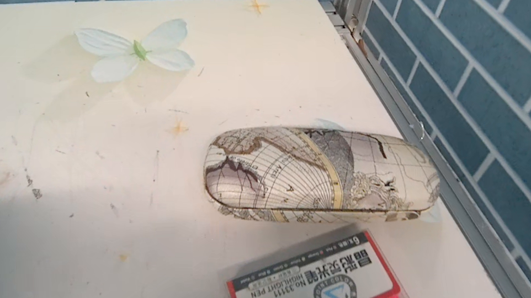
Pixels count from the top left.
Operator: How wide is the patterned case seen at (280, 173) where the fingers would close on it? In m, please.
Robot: 0.059 metres
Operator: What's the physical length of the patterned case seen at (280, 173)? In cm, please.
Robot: 15.4 centimetres
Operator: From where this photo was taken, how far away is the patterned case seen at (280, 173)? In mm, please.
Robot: 227 millimetres
